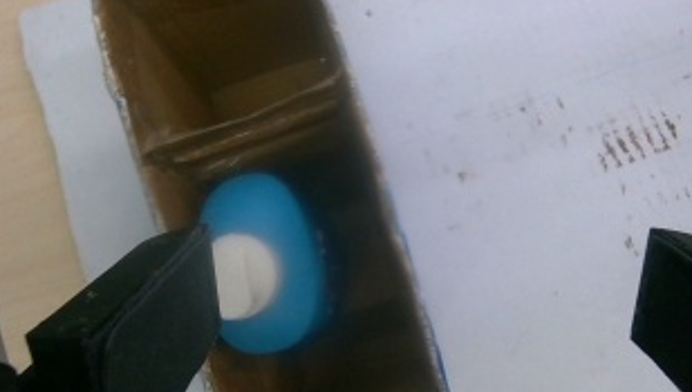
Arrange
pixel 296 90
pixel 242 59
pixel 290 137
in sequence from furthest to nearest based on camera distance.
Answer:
pixel 296 90 → pixel 242 59 → pixel 290 137

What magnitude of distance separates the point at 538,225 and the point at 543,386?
125 millimetres

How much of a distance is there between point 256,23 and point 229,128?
0.404 ft

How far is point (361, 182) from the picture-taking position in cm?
38.5

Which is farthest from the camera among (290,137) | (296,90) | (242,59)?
(296,90)

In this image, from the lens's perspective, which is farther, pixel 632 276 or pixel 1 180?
pixel 1 180

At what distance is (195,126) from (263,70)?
9.9cm

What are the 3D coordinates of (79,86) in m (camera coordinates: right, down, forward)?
(-0.218, -0.090, 0.414)

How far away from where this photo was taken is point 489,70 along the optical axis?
1.302 feet

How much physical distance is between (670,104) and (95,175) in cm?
47.5

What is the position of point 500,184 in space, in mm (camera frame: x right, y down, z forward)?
(124, -9, 383)

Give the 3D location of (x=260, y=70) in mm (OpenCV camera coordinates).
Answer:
(-67, -99, 392)

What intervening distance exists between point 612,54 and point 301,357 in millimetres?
352

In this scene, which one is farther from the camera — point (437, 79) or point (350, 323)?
point (437, 79)

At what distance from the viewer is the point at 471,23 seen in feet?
1.322

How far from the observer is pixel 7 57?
42.8 cm

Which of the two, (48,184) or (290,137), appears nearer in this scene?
(290,137)

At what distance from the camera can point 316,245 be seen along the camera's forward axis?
0.238 m

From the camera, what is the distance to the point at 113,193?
1.315ft

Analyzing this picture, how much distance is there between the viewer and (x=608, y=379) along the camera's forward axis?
359 mm

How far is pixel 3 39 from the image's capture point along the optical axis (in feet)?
1.411

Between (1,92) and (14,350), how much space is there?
21.3 centimetres

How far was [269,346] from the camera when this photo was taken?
220 mm
